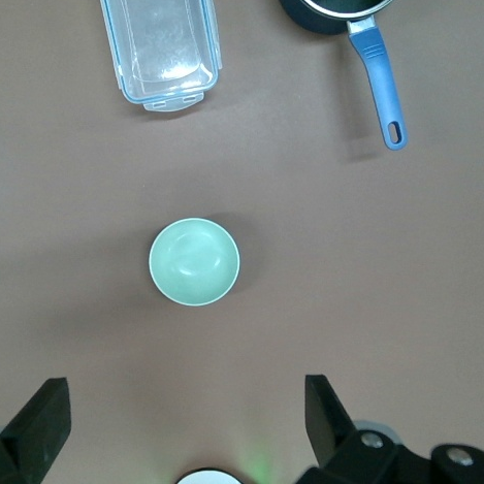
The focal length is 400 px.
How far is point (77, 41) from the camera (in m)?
0.581
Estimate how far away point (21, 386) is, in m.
0.680
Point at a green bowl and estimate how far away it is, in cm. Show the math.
Location: (194, 254)
Edge pixels: (149, 262), (238, 262)
Span in the image = 238 − 149 = 89 px
True span ≈ 13.6 cm
Depth = focal length × true span / span in the image = 400 × 13.6 / 89 = 61.1 cm
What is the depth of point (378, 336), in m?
0.670
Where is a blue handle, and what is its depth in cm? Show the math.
Location: (368, 42)
Edge pixels: (363, 30), (403, 147)
Span in the image = √((403 − 363)² + (147 − 30)²) = 124 px
True span ≈ 16.2 cm
Depth = focal length × true span / span in the image = 400 × 16.2 / 124 = 52.3 cm
